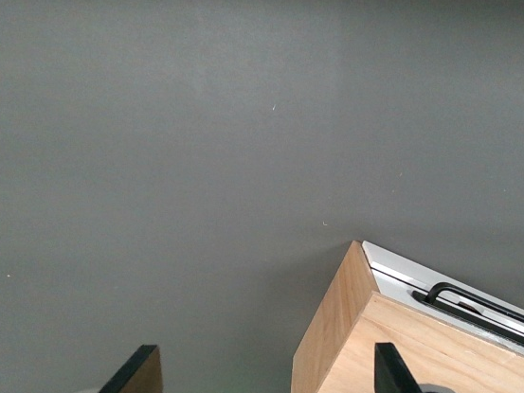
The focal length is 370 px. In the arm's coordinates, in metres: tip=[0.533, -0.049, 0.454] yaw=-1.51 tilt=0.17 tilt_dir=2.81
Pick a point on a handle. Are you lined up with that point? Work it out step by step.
Handle: at (498, 309)
Spot straight below the gripper: (303, 199)
Error right in the picture: about 0.269 m
Error up in the picture: about -0.131 m
Picture right, in the arm's axes = (cos(yaw), sin(yaw)) = (cos(-1.51), sin(-1.51)) = (0.061, -0.998)
Picture up, in the arm's axes = (-sin(yaw), cos(yaw)) = (0.998, 0.061)
Move = error right * picture right + error up * picture up = 0.269 * (0.061, -0.998) + (-0.131) * (0.998, 0.061) = (-0.114, -0.276) m
New position = tip + move = (0.533, -0.049) + (-0.114, -0.276) = (0.419, -0.325) m
Distance to move = sqrt((-0.114)^2 + (-0.276)^2) = 0.299 m
Lined up (within 0.02 m)? 0.299 >= 0.02, so no
